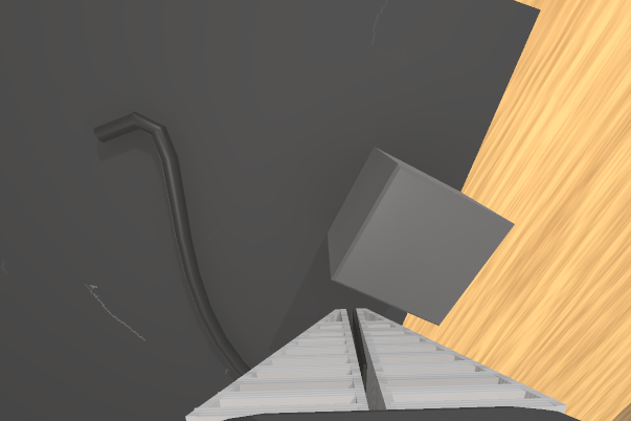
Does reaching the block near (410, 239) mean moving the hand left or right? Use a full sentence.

To reach the block near (410, 239), the hand has to go right.

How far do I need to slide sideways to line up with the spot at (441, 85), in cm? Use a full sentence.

Centering the tool tip on the spot at (441, 85) calls for a sideways translation of 3.4 cm right.

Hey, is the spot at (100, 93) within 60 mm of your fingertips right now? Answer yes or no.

no

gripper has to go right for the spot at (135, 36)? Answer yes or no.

no

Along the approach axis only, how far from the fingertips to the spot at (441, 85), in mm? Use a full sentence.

The approach depth from the fingertips to the spot at (441, 85) is about 35 mm.

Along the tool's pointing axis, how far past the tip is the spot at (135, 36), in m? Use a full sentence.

Along where the gripper points, the separation between its tips and the spot at (135, 36) is 0.035 m.

